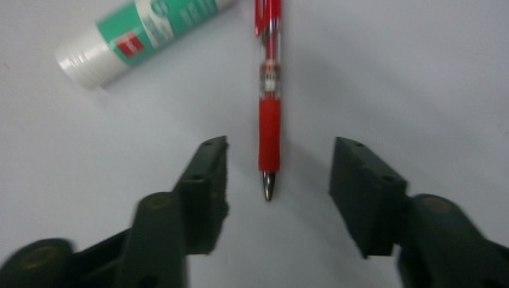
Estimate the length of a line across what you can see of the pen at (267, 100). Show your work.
Physical size ≈ 1.1 cm
Opposite edges: (259, 100), (280, 100)
Size in the image = 280 - 259 = 21 px
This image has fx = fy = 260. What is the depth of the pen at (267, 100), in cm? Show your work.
Depth = focal length × physical size / size in the image = 260 × 1.1 / 21 = 13.6 cm
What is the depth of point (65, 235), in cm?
14.9
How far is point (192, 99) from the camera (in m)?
0.148
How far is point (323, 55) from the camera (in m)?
0.146
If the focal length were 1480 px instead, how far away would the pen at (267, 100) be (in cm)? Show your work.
Depth = focal length × physical size / size in the image = 1480 × 1.1 / 21 = 77.5 cm
